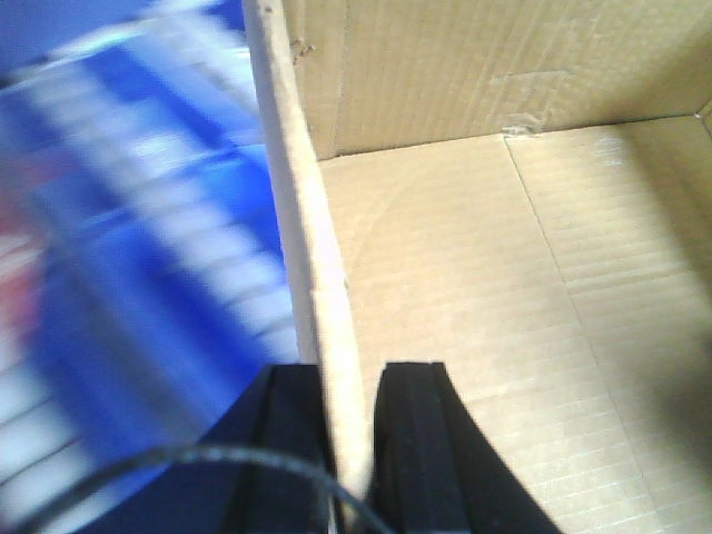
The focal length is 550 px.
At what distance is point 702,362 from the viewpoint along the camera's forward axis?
30.2cm

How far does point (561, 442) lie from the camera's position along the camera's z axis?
0.905 feet

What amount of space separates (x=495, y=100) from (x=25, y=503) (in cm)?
34.9

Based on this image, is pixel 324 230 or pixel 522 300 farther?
pixel 522 300

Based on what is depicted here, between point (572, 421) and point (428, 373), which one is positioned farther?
point (572, 421)

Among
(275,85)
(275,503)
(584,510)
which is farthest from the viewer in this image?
(584,510)

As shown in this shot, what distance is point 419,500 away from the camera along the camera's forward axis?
71 millimetres

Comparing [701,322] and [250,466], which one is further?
[701,322]

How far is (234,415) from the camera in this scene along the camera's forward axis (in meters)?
0.09

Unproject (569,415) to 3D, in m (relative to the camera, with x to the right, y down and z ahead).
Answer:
(0.115, 0.089, 0.281)

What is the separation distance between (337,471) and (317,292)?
0.112 feet

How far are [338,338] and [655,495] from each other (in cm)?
24.8

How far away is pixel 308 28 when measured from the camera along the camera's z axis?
0.24 m

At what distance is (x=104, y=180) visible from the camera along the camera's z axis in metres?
0.43

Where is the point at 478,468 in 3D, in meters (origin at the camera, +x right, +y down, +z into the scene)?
(0.019, 0.032, 0.078)

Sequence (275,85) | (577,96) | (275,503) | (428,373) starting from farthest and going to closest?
(577,96) > (275,85) > (428,373) > (275,503)

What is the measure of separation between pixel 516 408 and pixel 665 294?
0.394ft

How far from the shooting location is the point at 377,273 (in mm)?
307

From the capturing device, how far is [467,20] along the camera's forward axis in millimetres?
264

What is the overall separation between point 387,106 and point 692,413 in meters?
0.23

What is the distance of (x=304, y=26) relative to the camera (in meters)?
0.23

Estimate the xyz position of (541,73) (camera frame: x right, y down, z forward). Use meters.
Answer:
(0.111, -0.095, 0.312)

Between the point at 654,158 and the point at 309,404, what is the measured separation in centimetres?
35.6
